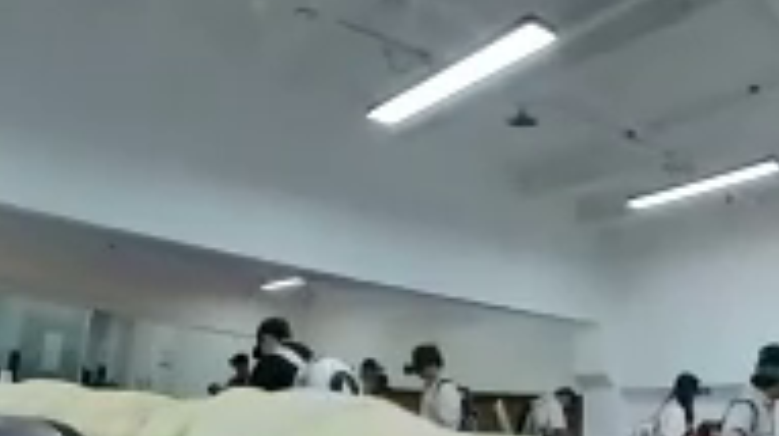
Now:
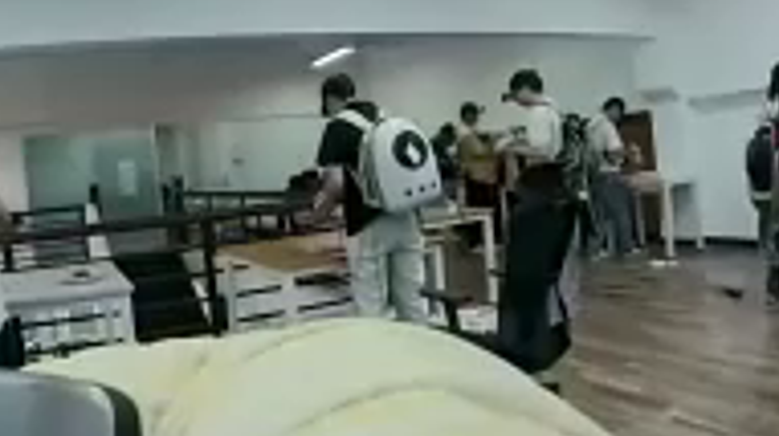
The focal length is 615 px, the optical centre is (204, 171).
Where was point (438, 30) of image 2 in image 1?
[388, 282]
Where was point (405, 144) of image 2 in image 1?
[340, 381]
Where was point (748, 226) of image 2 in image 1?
out of view
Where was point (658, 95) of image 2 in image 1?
[592, 381]
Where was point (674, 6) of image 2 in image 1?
[620, 296]
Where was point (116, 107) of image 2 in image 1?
[58, 281]
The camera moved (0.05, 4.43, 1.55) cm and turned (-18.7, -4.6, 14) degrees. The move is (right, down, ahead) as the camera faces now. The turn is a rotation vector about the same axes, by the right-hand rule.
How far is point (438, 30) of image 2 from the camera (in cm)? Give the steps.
Match in image 1: (388, 282)
Lens distortion: too large to triangulate
Depth by eye ≈ 440.6 cm
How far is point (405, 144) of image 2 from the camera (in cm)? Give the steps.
Match in image 1: (340, 381)
Lens distortion: too large to triangulate
Depth by eye ≈ 263.6 cm
